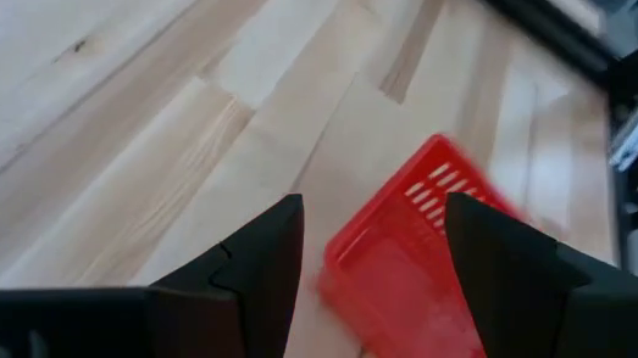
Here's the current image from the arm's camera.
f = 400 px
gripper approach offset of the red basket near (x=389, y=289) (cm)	10
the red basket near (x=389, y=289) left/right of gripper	right
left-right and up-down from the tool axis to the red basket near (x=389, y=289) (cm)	right: 2, down: 11
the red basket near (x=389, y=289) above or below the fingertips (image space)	below
